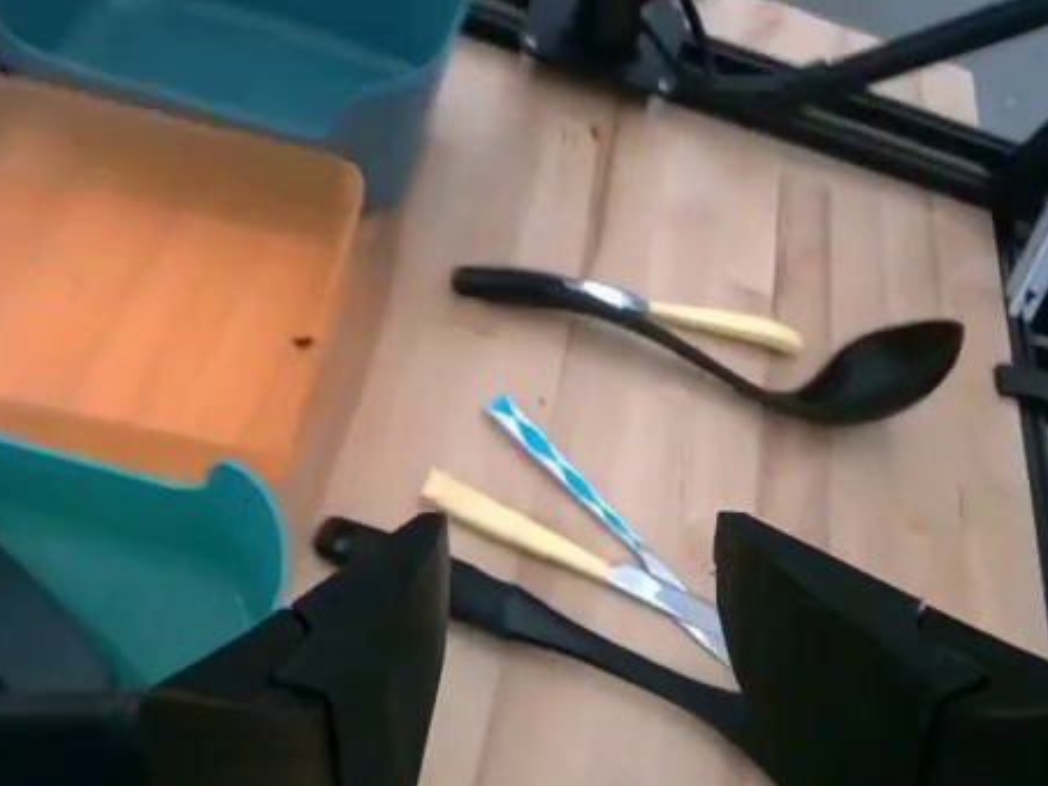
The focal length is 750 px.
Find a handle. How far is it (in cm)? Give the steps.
Position in the image: (754, 330)
Edge pixels: (650, 303), (800, 342)
Apparent size = sqrt((800 - 650)^2 + (342 - 303)^2) = 155 px
True size: about 10.8 cm
Depth = focal length * true size / apparent size = 750 * 10.8 / 155 = 52.3 cm
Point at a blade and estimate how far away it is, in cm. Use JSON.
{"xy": [636, 580], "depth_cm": 41.7}
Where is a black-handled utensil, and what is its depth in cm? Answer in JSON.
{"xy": [492, 603], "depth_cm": 37.6}
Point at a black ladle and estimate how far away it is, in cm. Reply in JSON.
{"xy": [884, 372], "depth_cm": 47.0}
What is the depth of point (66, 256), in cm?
43.2
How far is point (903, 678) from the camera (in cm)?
6.2
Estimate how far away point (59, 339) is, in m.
0.409
